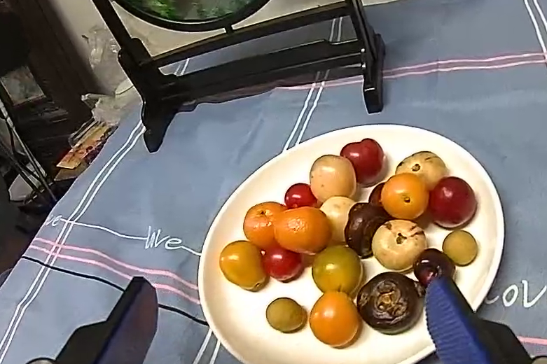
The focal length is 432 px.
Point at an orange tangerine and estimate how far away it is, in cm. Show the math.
Pixel: (301, 229)
Edge pixels: (274, 231), (331, 231)
Size in the image = 331 − 274 = 57 px
True size ≈ 4.5 cm
Distance = focal length × true size ÷ size in the image = 432 × 4.5 ÷ 57 = 34.1 cm
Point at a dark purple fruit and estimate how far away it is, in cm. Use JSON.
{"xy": [389, 302], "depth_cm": 28.2}
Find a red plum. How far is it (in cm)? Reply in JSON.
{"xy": [364, 155], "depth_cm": 38.7}
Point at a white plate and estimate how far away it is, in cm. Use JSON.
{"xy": [256, 348], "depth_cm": 30.8}
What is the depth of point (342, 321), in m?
0.282
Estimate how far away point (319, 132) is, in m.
0.506
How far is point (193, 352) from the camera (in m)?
0.342
